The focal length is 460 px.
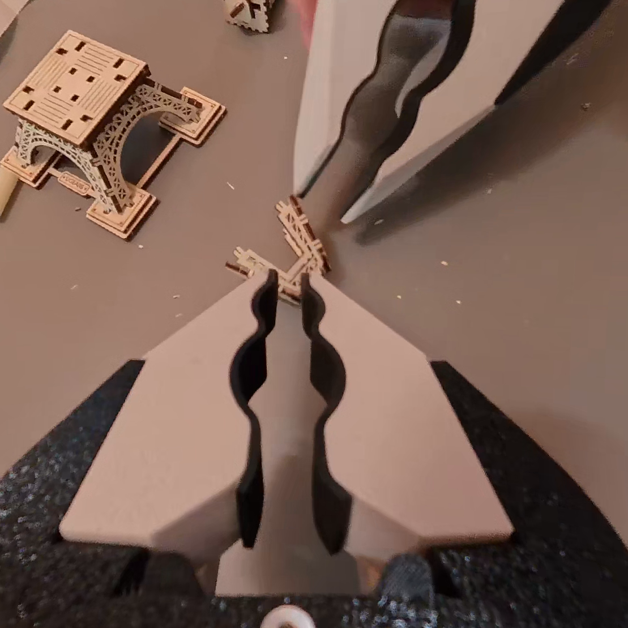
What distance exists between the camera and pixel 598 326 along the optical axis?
187 mm

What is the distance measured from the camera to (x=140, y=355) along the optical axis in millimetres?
192

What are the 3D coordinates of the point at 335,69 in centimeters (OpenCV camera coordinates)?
(0.6, -7.8, 14.9)

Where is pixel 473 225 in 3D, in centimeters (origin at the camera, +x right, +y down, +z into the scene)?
(6.8, -3.8, 20.3)

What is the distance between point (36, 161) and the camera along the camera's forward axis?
21.8cm

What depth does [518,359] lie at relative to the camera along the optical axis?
184 millimetres

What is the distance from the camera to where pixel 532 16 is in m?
0.149

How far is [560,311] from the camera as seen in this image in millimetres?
190

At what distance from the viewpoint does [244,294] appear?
119 millimetres

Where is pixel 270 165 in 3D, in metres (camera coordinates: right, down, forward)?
(-0.022, -0.071, 0.218)

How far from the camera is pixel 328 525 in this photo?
7.5 cm

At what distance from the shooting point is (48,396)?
189mm
